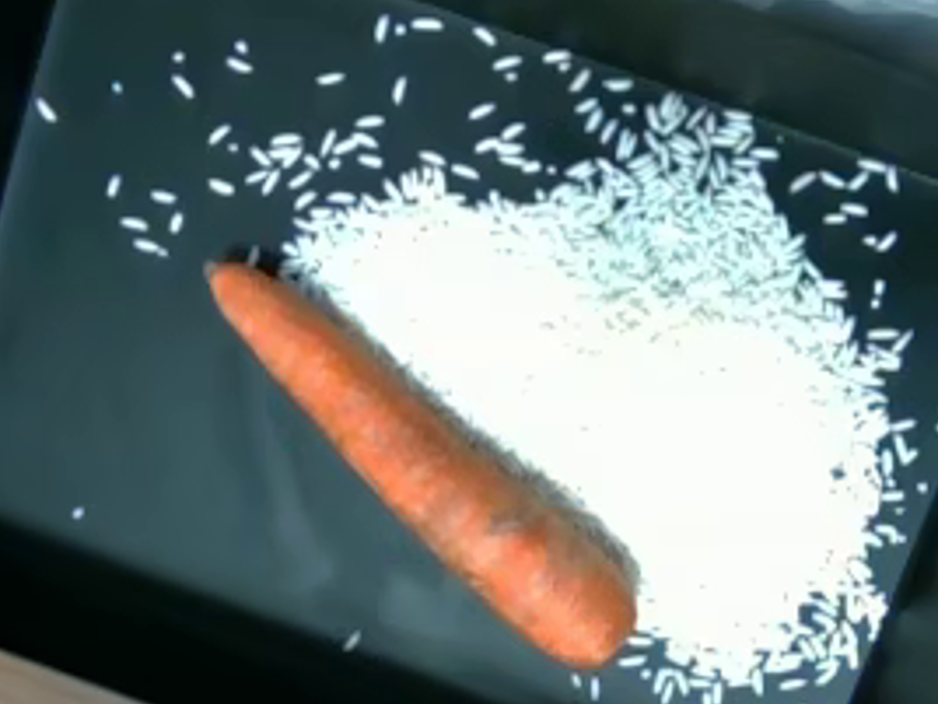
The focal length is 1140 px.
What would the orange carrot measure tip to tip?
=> ~0.135 meters.
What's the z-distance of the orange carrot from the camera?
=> ~0.267 meters.
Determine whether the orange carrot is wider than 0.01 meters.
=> Yes.
